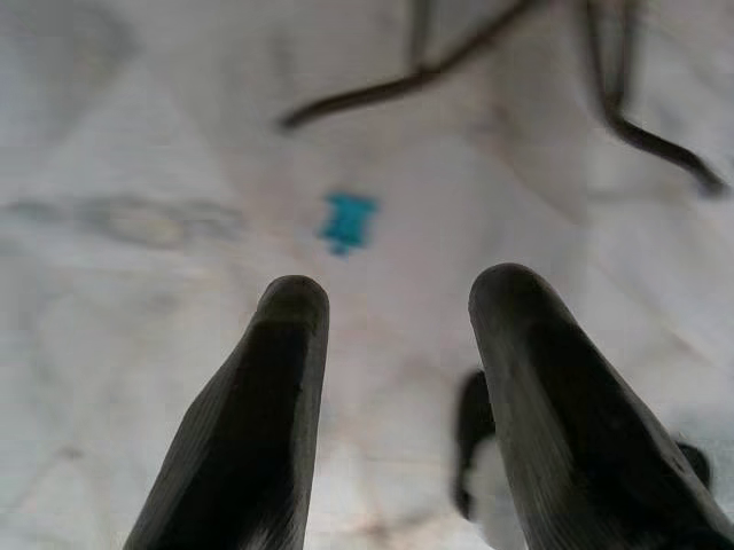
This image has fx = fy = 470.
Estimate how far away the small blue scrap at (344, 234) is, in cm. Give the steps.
Actual size: about 9.8 cm
Endpoints: (340, 256), (354, 194)
Size in the image = sqrt((354 - 340)^2 + (256 - 194)^2) = 64 px
Distance from the camera = focal length * actual size / size in the image = 470 * 9.8 / 64 = 72.0 cm
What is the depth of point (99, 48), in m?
0.772
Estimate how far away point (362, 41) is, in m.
0.768
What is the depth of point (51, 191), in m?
0.745
